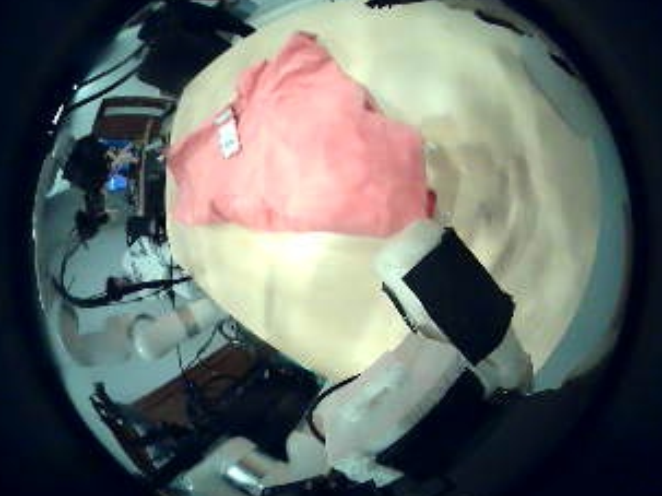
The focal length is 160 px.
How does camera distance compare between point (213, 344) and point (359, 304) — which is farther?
point (213, 344)

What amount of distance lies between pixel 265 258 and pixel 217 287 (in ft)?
0.79

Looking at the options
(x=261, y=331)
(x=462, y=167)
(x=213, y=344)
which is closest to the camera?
(x=462, y=167)

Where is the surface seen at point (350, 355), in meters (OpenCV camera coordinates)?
(0.033, 0.177, 0.243)

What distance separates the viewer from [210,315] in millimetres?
410

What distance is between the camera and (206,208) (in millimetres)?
265

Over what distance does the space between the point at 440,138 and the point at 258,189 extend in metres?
0.22

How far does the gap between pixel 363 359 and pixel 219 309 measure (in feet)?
1.49

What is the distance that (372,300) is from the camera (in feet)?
0.68

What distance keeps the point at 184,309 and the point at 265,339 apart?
28.0 cm

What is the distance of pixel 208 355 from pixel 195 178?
180.0 cm

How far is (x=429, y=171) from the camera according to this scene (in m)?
0.15

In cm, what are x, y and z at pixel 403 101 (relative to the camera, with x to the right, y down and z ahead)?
(8.1, -16.2, 13.4)

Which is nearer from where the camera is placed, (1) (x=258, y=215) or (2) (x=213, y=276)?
(1) (x=258, y=215)

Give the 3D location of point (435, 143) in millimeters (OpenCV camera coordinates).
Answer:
(110, -108, 134)

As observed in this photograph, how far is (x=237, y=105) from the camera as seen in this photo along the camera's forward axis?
18.6 cm

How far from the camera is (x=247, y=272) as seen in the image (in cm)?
30.4

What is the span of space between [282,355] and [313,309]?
27.5cm

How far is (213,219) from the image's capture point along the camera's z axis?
278 millimetres

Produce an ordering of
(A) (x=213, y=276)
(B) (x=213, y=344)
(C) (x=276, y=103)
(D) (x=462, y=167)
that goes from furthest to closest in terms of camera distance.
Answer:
(B) (x=213, y=344) → (A) (x=213, y=276) → (C) (x=276, y=103) → (D) (x=462, y=167)

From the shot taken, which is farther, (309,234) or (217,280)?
(217,280)

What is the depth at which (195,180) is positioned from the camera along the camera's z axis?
0.933 feet

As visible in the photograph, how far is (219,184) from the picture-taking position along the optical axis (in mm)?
237
